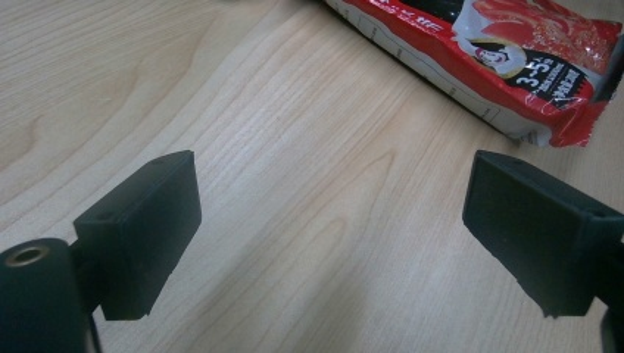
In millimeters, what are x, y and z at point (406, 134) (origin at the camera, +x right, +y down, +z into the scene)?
(52, -23, 176)

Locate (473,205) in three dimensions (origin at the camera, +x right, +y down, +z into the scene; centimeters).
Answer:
(4.2, 0.7, 8.4)

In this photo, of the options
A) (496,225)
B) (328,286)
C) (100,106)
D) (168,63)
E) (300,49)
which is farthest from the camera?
(300,49)

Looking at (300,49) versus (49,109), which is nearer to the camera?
(49,109)

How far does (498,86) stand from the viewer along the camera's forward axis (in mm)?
165

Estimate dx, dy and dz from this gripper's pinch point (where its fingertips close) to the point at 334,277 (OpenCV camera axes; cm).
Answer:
(0.4, 4.5, 2.0)

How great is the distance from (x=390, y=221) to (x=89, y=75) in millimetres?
162

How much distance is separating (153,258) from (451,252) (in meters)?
0.123

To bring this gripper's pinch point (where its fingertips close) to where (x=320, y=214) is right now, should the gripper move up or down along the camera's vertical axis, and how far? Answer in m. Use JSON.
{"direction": "down", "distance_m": 0.021}

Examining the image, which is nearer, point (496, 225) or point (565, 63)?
point (496, 225)

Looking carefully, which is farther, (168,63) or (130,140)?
(168,63)

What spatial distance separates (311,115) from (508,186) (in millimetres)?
114

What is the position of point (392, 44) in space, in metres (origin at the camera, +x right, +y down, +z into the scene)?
(0.050, -0.082, 0.199)

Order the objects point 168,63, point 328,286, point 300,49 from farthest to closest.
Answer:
point 300,49 → point 168,63 → point 328,286

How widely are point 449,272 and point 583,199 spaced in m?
0.088

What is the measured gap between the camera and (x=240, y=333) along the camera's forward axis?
0.365 feet

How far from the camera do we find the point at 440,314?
12.8 centimetres

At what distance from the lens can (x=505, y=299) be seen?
0.137m

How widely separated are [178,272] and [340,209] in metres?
0.071

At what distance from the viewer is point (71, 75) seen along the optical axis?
154 millimetres

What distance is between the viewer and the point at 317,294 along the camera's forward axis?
0.123 m

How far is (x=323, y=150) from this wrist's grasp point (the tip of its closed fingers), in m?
0.053

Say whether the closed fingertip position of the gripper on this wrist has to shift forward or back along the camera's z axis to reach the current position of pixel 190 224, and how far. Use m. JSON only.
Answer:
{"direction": "back", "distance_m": 0.018}

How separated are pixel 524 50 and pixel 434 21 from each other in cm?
5.5

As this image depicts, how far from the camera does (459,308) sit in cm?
13.1

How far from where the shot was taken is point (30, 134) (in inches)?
5.31

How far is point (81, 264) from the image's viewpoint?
0.060 m
